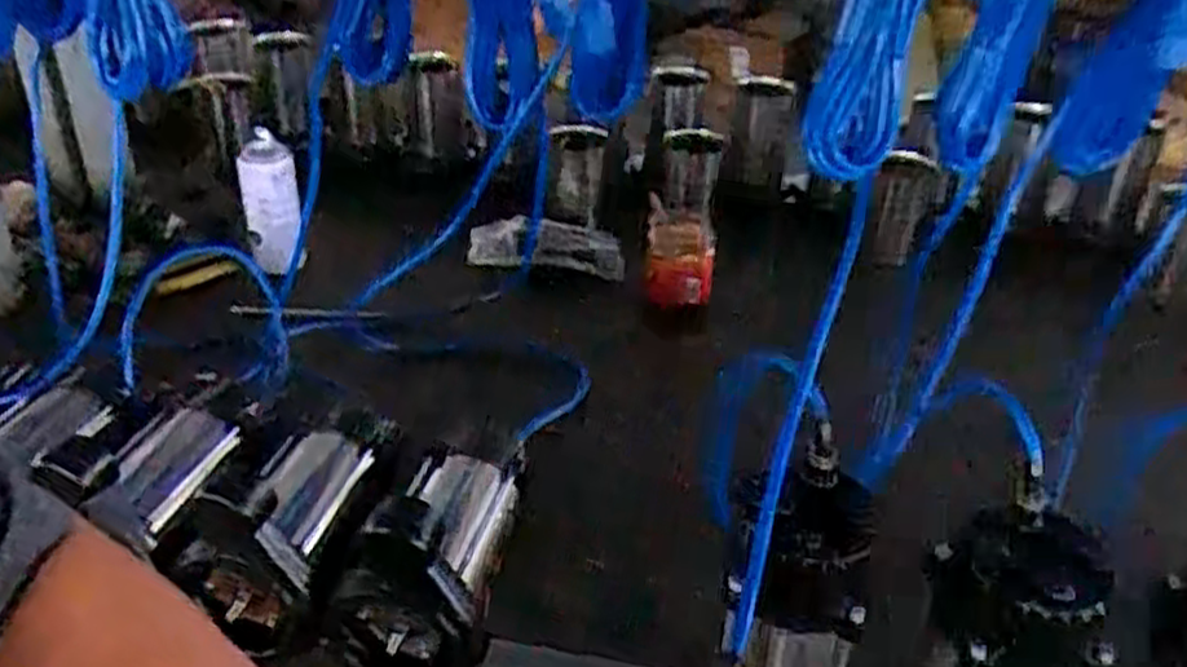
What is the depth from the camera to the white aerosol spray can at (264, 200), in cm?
124.4
